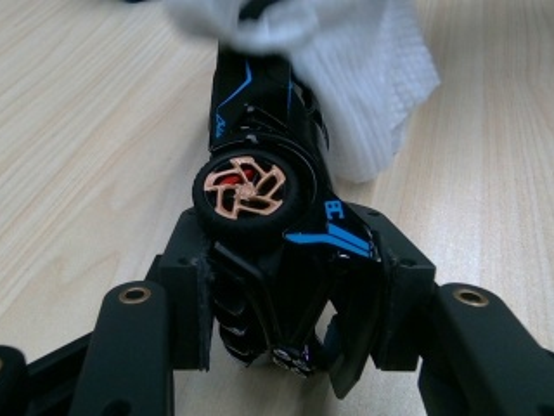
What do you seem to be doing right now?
I seem to be gripping a toy vehicle, perhaps to wipe it with a cloth.

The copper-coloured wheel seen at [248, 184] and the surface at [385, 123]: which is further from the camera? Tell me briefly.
The surface at [385, 123] is the more distant one.

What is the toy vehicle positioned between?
It is between the two jaws of my gripper.

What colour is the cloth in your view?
White

